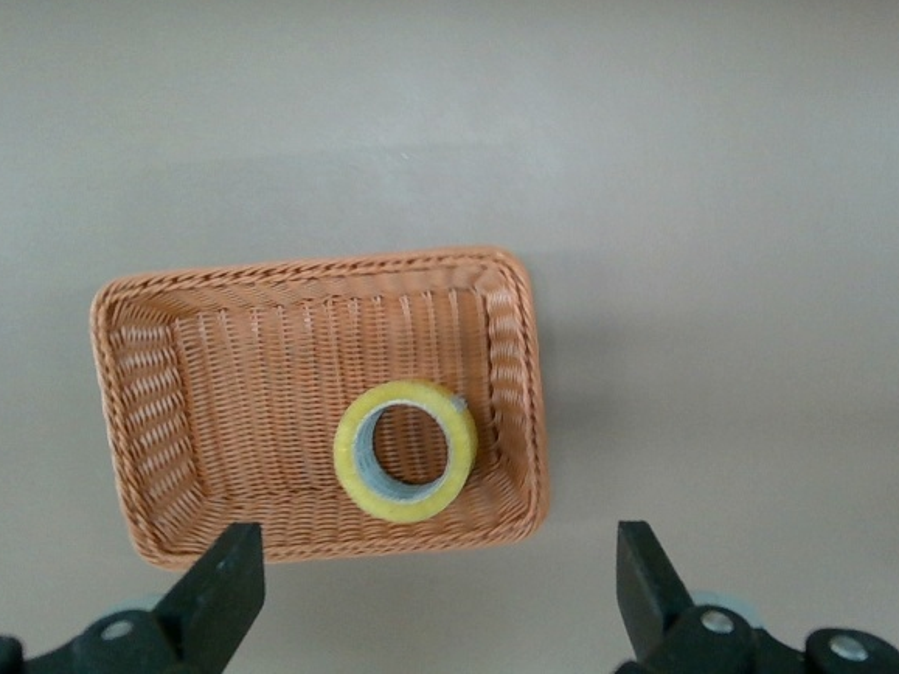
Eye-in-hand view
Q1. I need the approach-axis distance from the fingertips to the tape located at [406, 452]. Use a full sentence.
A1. The along-axis distance from the fingertips to the tape located at [406, 452] works out to 36.7 centimetres.

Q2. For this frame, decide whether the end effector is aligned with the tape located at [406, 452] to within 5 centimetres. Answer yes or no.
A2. no

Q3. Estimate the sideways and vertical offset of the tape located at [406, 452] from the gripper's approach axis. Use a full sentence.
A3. In the gripper's frame, pointing the fingers straight at the tape located at [406, 452] calls for a shift of 5.6 centimetres to the left and 10.0 centimetres down.

